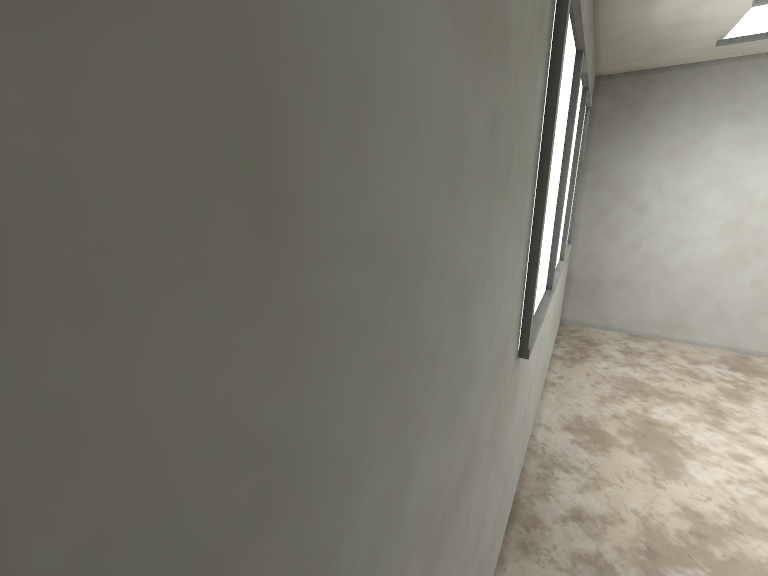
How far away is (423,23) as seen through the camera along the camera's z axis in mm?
322

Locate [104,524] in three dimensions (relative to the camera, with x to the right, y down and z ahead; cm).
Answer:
(-11.8, 10.0, 14.6)

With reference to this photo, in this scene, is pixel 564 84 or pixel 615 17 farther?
pixel 615 17

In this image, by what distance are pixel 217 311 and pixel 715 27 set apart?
3580 millimetres

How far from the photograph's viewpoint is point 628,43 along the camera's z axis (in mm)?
2559

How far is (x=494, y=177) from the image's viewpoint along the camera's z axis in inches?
24.34

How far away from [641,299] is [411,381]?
166.80 inches

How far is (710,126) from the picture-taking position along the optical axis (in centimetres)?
307.7

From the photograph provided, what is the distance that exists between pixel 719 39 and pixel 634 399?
2721 mm

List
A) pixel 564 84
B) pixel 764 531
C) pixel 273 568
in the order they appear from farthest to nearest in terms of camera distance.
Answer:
1. pixel 764 531
2. pixel 564 84
3. pixel 273 568

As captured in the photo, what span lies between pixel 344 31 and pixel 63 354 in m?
0.240

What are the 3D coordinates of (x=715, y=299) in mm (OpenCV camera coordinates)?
(3223, 112, 3374)

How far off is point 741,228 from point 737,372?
129.4 cm

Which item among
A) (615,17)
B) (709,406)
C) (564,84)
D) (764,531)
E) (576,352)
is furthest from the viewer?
(576,352)

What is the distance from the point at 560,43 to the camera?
91.0cm

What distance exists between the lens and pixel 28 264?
115 mm

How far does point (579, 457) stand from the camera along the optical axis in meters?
2.162

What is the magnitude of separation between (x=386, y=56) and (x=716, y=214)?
168.34 inches

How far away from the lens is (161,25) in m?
0.139

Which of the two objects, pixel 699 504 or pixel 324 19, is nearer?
pixel 324 19

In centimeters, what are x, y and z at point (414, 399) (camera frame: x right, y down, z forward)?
(3.8, 13.9, 43.1)

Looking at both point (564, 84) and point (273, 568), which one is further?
point (564, 84)

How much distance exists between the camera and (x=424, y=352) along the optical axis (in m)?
0.439
